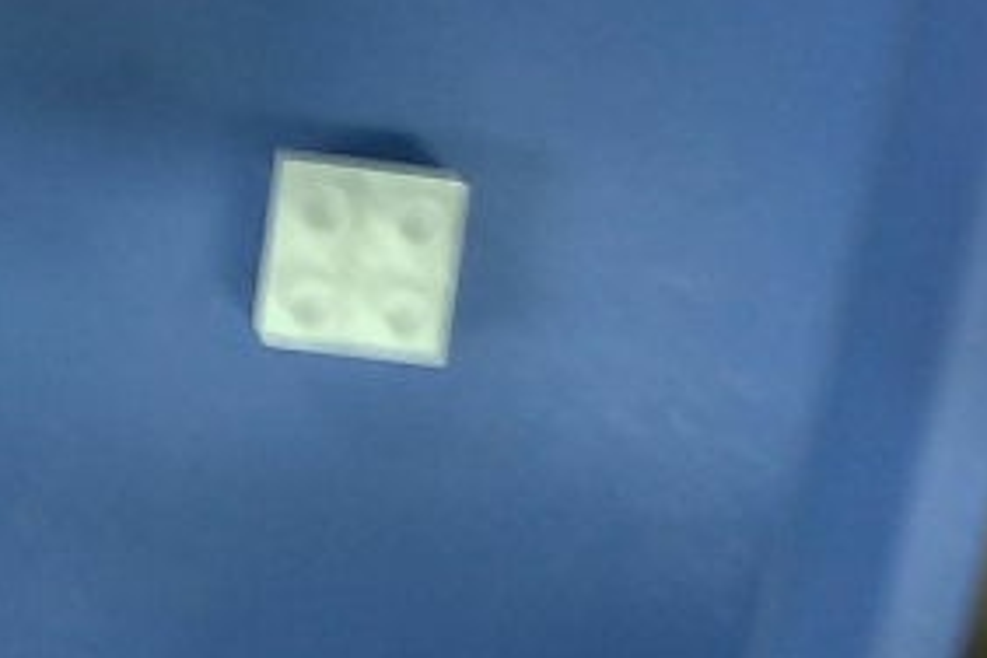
<question>Does a 0.6 inches opening suffice to grasp the block across its width? (yes/no)</question>
<answer>no</answer>
<question>What's the distance to the block from the camera position? I need it in inches. Number only.</question>
<answer>10.8</answer>
